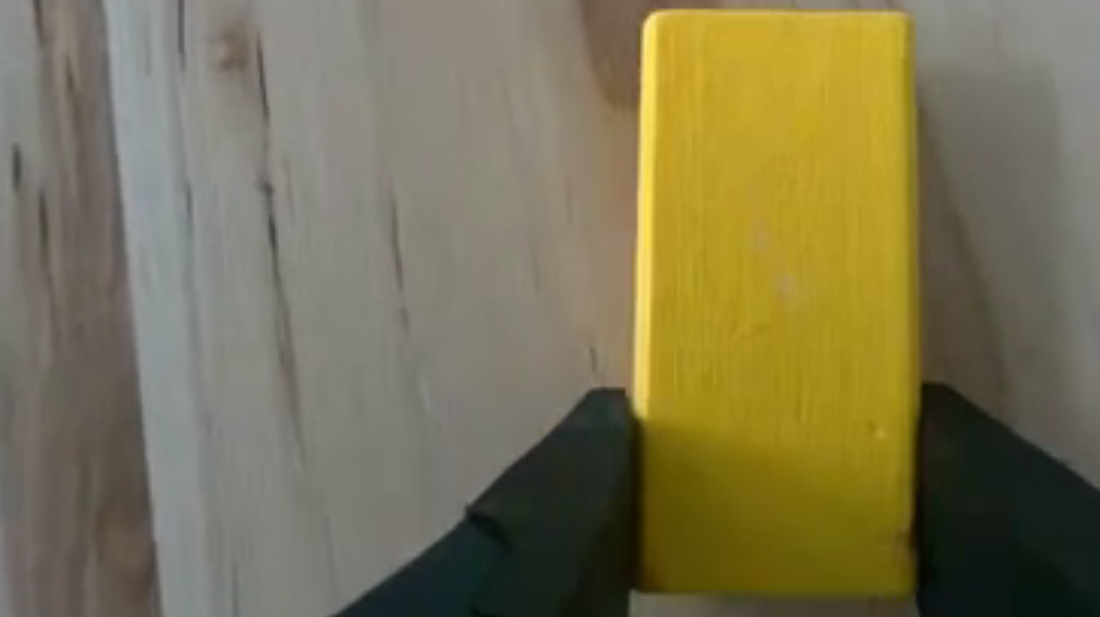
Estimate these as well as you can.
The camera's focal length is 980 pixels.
Q: What is the real-world size of the yellow block at column 778, row 379 at its longest in cm? Roughly is fine. Tell me briefly.
A: Roughly 6 cm at its longest.
Q: Would the yellow block at column 778, row 379 make it through a 1.5 cm-wide passage? Reply YES or NO.
A: NO.
Q: Work out how far the yellow block at column 778, row 379 is from the camera's viewpoint. Give it in cm. Roughly is fine. Tell me briefly.
A: It's about 10 cm away.
